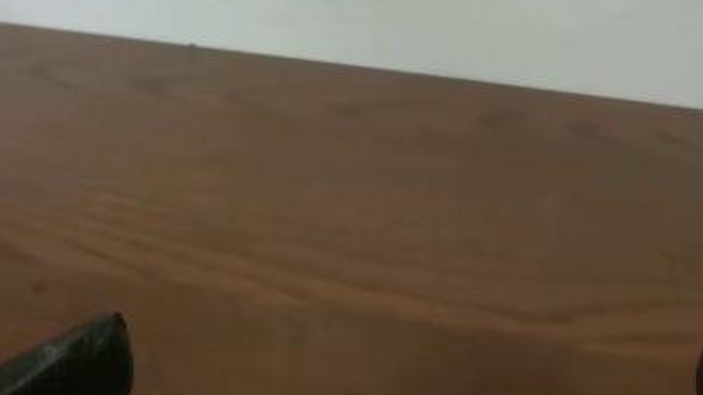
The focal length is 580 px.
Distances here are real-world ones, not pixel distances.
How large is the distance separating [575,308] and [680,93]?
1.108 ft

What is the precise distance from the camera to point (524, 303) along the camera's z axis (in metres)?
0.34

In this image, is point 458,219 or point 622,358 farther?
point 458,219

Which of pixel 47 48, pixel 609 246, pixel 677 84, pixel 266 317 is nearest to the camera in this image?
pixel 266 317

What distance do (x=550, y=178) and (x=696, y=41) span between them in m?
0.23

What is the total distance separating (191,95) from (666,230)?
1.381 feet

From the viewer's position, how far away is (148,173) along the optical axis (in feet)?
1.45

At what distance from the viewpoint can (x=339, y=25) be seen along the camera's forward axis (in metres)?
0.59

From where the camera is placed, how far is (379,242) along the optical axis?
0.38 m

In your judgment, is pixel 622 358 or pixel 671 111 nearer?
pixel 622 358

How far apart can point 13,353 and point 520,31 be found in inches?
18.81

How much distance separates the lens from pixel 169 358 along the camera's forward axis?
0.31 m

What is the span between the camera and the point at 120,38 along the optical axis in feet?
2.17

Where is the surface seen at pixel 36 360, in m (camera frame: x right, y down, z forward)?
(-0.040, 0.021, 0.081)

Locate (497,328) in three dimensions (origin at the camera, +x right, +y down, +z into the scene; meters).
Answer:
(0.082, 0.073, 0.321)

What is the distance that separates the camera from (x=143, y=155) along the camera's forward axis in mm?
463

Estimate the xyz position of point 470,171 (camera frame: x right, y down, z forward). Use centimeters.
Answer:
(9.5, -2.1, 45.1)

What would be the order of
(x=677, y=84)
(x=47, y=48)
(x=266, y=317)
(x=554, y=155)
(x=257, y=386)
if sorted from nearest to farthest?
(x=257, y=386) → (x=266, y=317) → (x=554, y=155) → (x=677, y=84) → (x=47, y=48)

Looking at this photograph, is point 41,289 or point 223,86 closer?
point 41,289

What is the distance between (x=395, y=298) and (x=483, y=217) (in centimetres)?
10.2

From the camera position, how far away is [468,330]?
0.32m

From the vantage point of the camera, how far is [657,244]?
380 mm

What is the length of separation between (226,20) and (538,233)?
413mm
